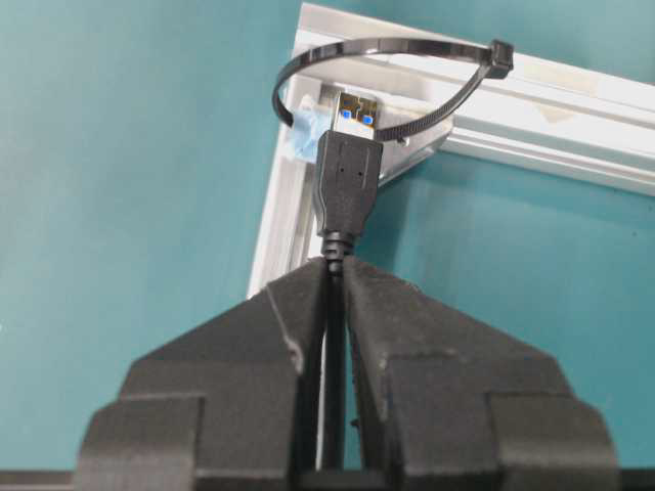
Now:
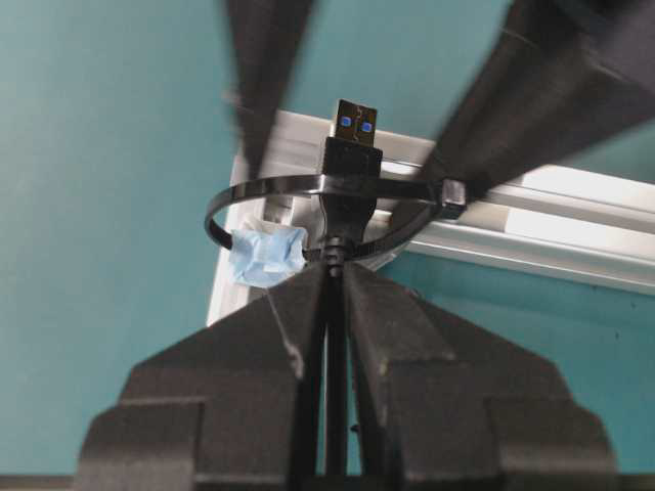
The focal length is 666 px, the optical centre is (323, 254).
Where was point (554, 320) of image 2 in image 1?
[579, 220]
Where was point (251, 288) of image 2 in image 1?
[306, 167]
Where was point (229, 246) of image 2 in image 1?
[290, 123]
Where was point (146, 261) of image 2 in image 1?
[205, 152]
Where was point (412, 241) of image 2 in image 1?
[450, 137]
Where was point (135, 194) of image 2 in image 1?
[194, 92]
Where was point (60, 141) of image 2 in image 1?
[126, 42]
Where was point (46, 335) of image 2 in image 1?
[115, 212]
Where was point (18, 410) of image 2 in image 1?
[91, 277]
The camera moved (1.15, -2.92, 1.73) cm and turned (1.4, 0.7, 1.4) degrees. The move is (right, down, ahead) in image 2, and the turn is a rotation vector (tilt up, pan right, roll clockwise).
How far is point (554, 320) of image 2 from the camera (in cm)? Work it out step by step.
Same point in image 1: (579, 220)
Lens distortion: small
With the camera's turn undone = (579, 220) rotated by (-1.4, -0.7, -1.4) degrees = (569, 230)
Shift in y = 230 - 320 = -90 px
Pixels from centre = 230 - 254 = -24 px
Depth = (focal length * move down - pixels from centre * move ahead) / shift = (666 * (-2.92) - (-24) * 1.73) / (-90) = (-1944.72 - (-41.52)) / (-90) = -1903.2 / (-90) = 21.1 cm
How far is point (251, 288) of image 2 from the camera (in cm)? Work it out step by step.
Same point in image 1: (306, 167)
Lens distortion: small
With the camera's turn undone = (306, 167) rotated by (-1.4, -0.7, -1.4) degrees = (296, 184)
Shift in y = 184 - 288 = -104 px
Pixels from centre = 184 - 254 = -70 px
Depth = (focal length * move down - pixels from centre * move ahead) / shift = (666 * (-2.92) - (-70) * 1.73) / (-104) = (-1944.72 - (-121.1)) / (-104) = -1823.62 / (-104) = 17.5 cm
